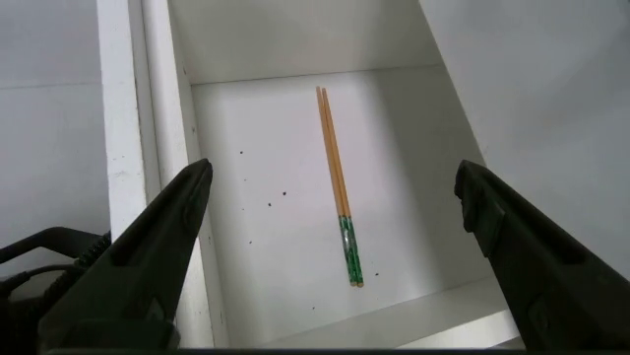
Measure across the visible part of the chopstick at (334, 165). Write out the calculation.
Actual size ~ 22.3 cm
Edges: (321, 90), (357, 285)
Size in the image = sqrt((357 - 321)**2 + (285 - 90)**2) = 198 px
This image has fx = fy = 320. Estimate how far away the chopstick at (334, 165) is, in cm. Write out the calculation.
Depth = focal length * actual size / size in the image = 320 * 22.3 / 198 = 36.0 cm
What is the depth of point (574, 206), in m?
0.157
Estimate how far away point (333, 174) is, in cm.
35.1
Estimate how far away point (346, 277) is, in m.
0.321
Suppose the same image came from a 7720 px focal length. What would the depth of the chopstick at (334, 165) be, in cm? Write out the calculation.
Depth = focal length * actual size / size in the image = 7720 * 22.3 / 198 = 869.5 cm
